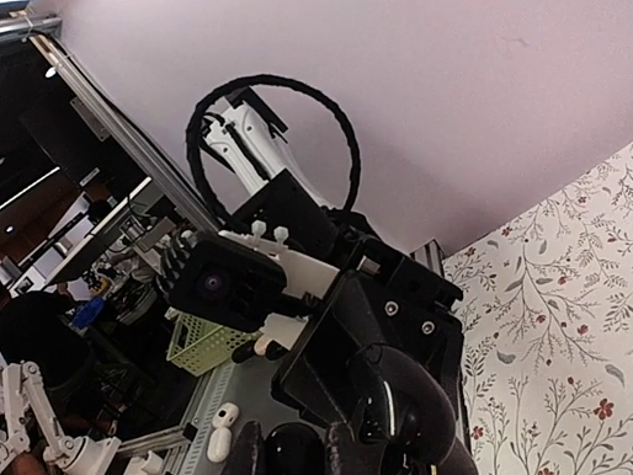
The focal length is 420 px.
[request] what is distance of the surface at (276, 313) to the camera
[reply] Approx. 217 millimeters.
[request] Farther one, the surface at (81, 368) or the surface at (421, 410)?
[reply] The surface at (81, 368).
[request] Figure out whether the surface at (627, 298) or the surface at (68, 261) is nearer the camera.
[reply] The surface at (627, 298).
[request] So how far away from us is the surface at (584, 83) in this picture?
[reply] Approx. 525 millimeters.
